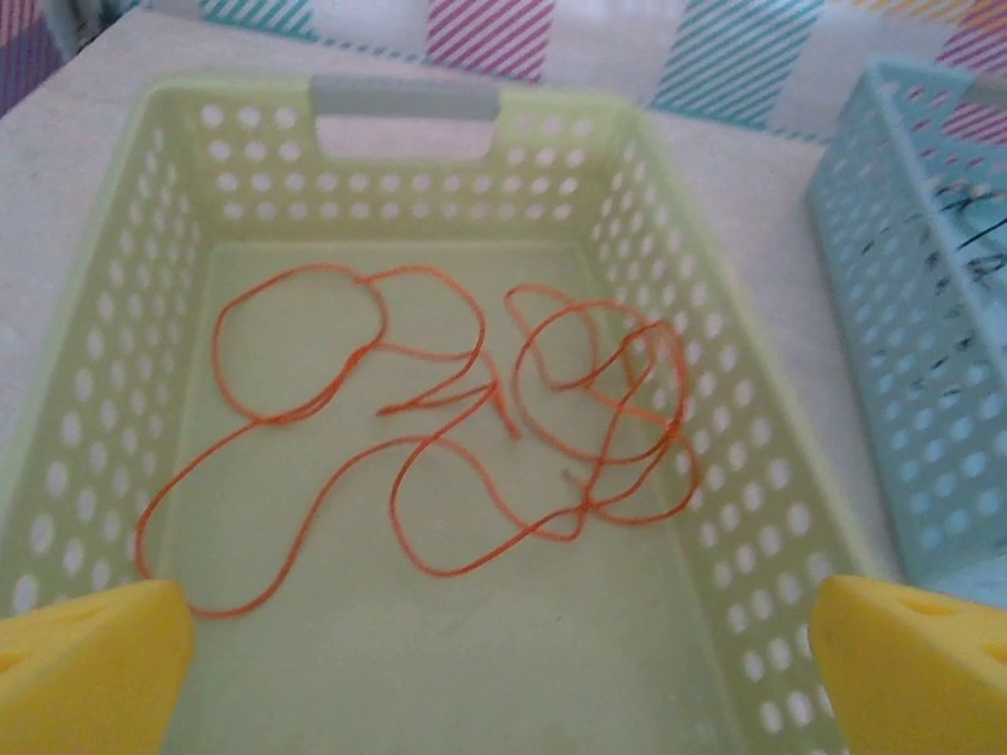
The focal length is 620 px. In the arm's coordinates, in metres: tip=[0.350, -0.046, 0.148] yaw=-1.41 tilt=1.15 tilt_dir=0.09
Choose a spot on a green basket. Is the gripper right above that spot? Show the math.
Green basket: at (652, 637)
Where the gripper would land: (434, 750)
Error right in the image ≈ 0.077 m
Error up in the image ≈ 0.036 m
Image right, in the arm's axes = (cos(yaw), sin(yaw)) = (cos(-1.41), sin(-1.41)) = (0.160, -0.987)
Image up, in the arm's axes = (-sin(yaw), cos(yaw)) = (0.987, 0.160)
Move = error right · image right + error up · image up = 0.077 · (0.160, -0.987) + 0.036 · (0.987, 0.160) = (0.048, -0.070) m
Goal = tip + move = (0.350, -0.046) + (0.048, -0.070) = (0.398, -0.116) m
Distance to move = √(0.048² + (-0.070)²) = 0.085 m
Lined up (within 0.02 m)? 0.085 ≥ 0.02, so no
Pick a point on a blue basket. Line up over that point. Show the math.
Blue basket: at (907, 195)
Where the gripper would land: (434, 750)
Error right in the image ≈ 0.199 m
Error up in the image ≈ 0.210 m
Image right, in the arm's axes = (cos(yaw), sin(yaw)) = (cos(-1.41), sin(-1.41)) = (0.160, -0.987)
Image up, in the arm's axes = (-sin(yaw), cos(yaw)) = (0.987, 0.160)
Move = error right · image right + error up · image up = 0.199 · (0.160, -0.987) + 0.210 · (0.987, 0.160) = (0.239, -0.163) m
Goal = tip + move = (0.350, -0.046) + (0.239, -0.163) = (0.589, -0.209) m
Distance to move = √(0.239² + (-0.163)²) = 0.289 m
Lined up before moving (within 0.02 m)? 0.289 ≥ 0.02, so no
